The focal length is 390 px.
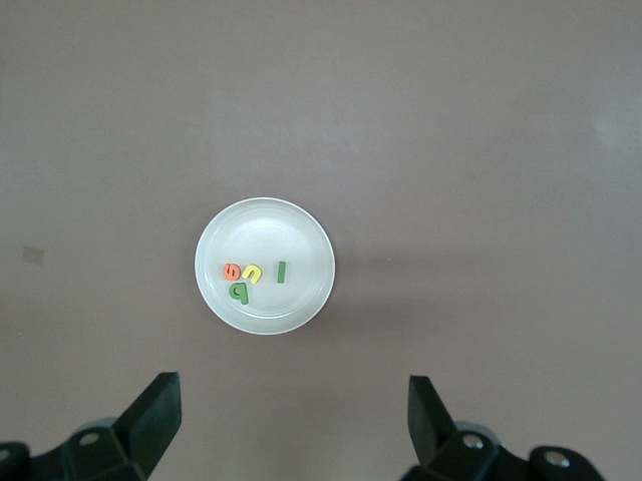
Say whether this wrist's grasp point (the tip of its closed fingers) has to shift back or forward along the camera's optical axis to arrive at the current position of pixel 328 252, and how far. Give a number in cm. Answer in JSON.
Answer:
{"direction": "forward", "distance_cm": 38.1}

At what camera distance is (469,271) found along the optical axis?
0.567 metres

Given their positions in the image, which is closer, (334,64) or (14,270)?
(334,64)

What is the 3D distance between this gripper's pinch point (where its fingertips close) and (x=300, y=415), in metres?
0.483

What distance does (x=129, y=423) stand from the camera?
4.48 inches

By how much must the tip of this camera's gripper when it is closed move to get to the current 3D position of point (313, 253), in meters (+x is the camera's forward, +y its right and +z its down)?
(0.398, -0.004, -0.044)

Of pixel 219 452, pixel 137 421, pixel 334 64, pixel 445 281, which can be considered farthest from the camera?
pixel 219 452

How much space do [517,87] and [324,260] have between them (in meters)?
0.361

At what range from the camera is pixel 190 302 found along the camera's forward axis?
1.898 ft

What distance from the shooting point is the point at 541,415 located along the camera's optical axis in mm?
588

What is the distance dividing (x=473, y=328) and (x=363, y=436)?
239 mm

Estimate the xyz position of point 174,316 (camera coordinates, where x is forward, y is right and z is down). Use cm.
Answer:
(58.2, -22.5, 11.2)

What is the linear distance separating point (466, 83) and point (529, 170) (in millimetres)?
152

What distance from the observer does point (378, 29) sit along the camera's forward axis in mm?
527

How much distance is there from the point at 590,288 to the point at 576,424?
0.699 ft

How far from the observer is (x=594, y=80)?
1.750 feet

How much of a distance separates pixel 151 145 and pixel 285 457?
514mm

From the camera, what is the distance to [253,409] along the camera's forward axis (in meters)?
0.599

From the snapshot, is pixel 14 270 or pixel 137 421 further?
pixel 14 270

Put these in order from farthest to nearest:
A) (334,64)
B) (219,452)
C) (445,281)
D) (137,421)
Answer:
(219,452) → (445,281) → (334,64) → (137,421)

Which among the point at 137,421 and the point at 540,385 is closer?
the point at 137,421

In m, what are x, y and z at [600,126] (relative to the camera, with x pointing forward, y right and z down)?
(0.541, 0.390, -0.163)

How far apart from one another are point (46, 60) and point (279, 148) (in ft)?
1.129

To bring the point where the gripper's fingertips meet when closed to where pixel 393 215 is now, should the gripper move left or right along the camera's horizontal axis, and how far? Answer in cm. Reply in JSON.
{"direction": "right", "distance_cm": 11.2}

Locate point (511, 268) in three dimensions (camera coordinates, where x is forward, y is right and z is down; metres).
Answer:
(0.566, 0.275, 0.038)

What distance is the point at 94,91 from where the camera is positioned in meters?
0.539

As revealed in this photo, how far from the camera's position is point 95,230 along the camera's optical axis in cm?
56.5
